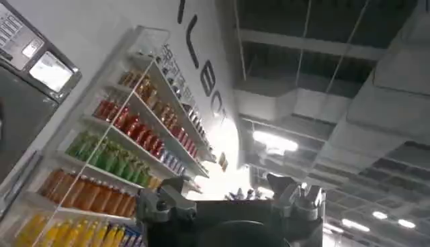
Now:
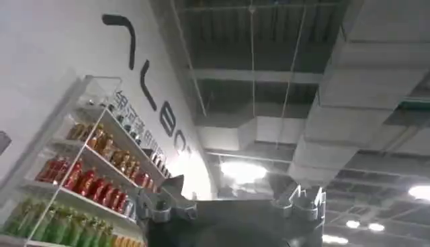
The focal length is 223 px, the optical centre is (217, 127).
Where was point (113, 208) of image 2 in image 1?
[151, 152]
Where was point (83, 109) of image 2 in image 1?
[133, 58]
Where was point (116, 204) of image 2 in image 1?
[154, 149]
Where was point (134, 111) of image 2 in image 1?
[177, 66]
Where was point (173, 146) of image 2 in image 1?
[210, 106]
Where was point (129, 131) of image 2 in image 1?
[171, 84]
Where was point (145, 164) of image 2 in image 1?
[182, 119]
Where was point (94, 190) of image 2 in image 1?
[137, 133]
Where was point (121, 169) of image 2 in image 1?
[161, 119]
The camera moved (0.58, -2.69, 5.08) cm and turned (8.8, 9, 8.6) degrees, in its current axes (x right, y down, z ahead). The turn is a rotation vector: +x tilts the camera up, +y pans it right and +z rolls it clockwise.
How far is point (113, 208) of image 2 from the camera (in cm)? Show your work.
Same point in image 1: (151, 152)
Lens distortion: small
Without the rotation = (151, 152) rotated by (-8.8, -9, -8.6) degrees = (115, 204)
Parallax in y = 204 - 208 = -4 px, too small to triangulate
Estimated depth ≈ 210.7 cm
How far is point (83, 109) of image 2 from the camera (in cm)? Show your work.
Same point in image 1: (133, 58)
Lens distortion: small
Without the rotation = (133, 58) rotated by (-8.8, -9, -8.6) degrees = (86, 107)
Parallax in x = 86 - 83 = 3 px, too small to triangulate
Estimated depth ≈ 183.3 cm
